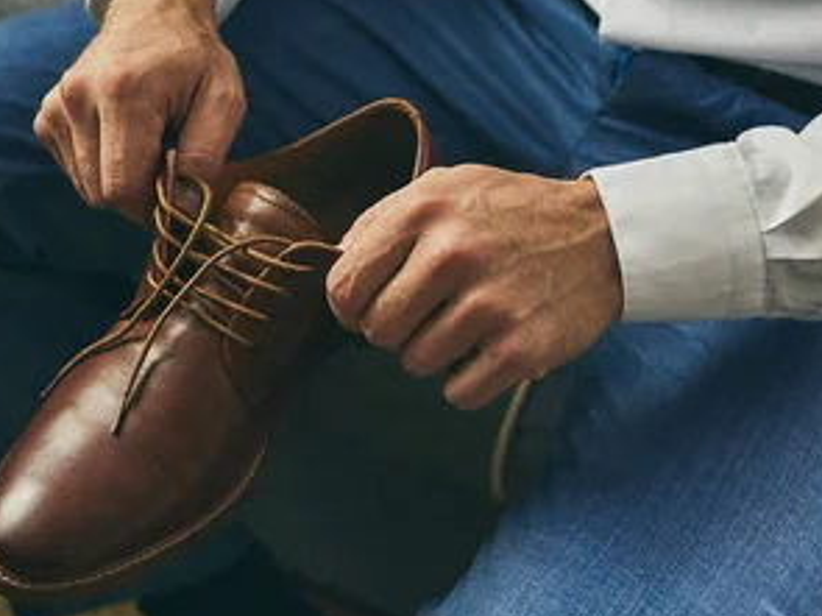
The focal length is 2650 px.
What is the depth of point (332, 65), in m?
1.231
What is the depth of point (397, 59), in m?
1.241
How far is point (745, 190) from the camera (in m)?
1.047
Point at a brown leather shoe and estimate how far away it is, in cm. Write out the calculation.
Pixel: (190, 363)
Opposite edges: (12, 597), (385, 101)
Size in the image = √((385 − 12)² + (597 − 101)²) = 621 px
Real size ≈ 25.5 cm
Distance from the camera = focal length × real size / size in the image = 2650 × 25.5 / 621 = 108.8 cm
